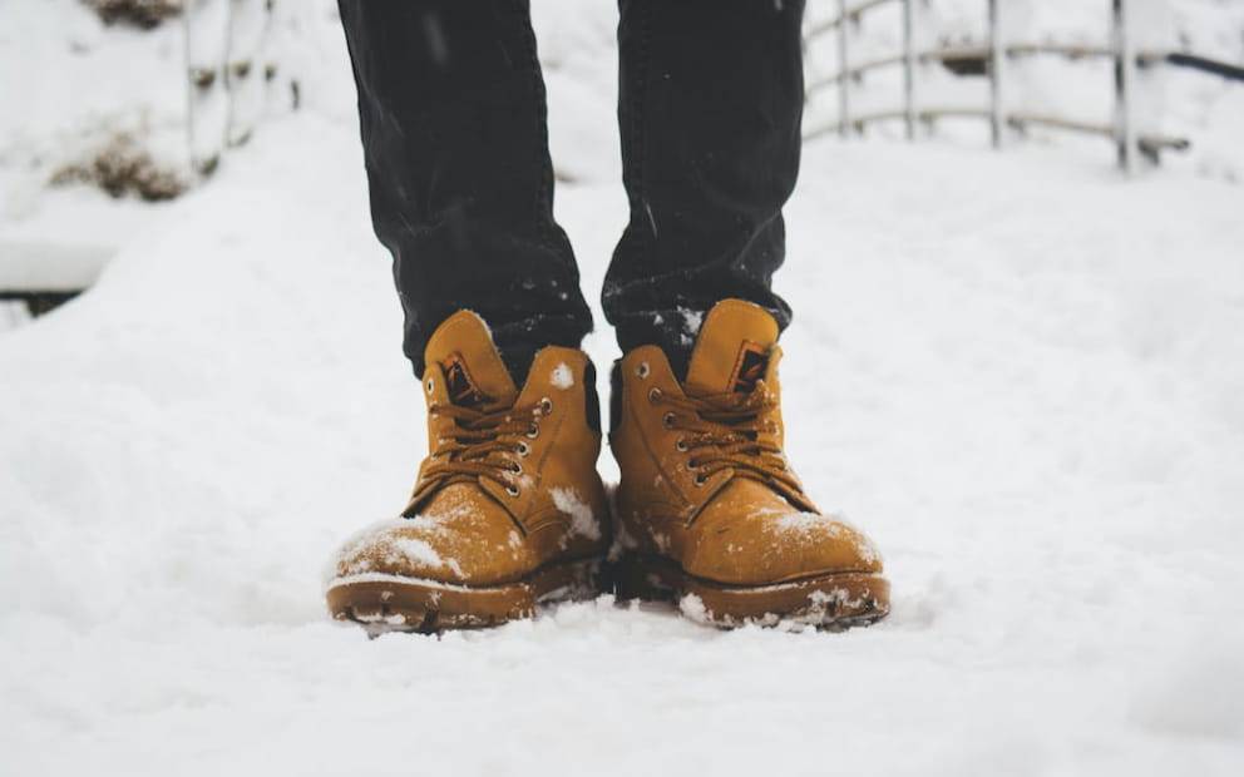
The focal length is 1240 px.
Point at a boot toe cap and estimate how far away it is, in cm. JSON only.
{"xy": [432, 553], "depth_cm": 66.8}
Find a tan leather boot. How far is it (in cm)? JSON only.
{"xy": [727, 490], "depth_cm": 72.4}
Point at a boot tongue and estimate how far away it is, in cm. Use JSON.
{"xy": [731, 349], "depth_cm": 73.6}
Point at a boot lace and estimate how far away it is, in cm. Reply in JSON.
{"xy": [729, 435], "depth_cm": 74.4}
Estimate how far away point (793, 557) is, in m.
0.665
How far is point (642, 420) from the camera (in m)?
0.760
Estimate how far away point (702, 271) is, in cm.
73.4
